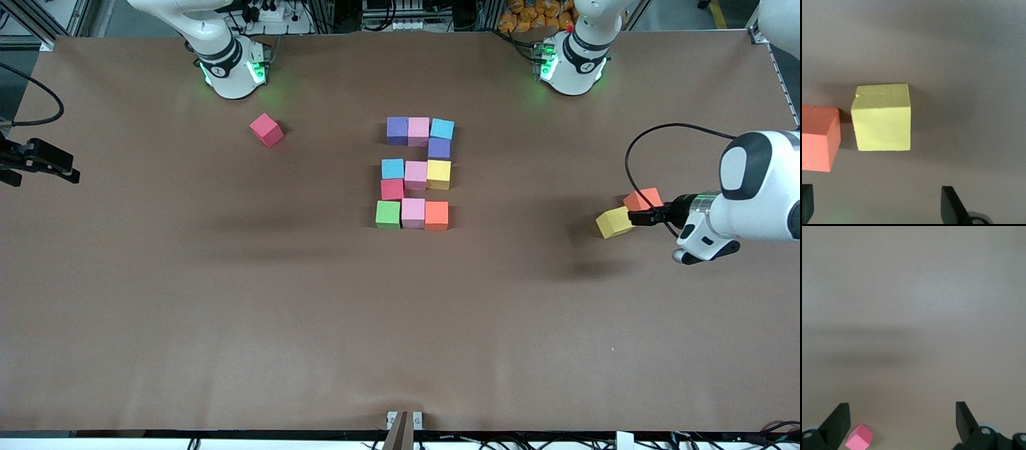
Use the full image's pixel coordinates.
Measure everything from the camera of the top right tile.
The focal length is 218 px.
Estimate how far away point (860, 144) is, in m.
0.251
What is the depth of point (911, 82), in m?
0.273
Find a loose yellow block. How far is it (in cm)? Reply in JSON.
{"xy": [881, 117], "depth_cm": 23.1}
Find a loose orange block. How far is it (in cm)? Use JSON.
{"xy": [808, 137], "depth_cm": 24.6}
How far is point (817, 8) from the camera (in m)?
0.229
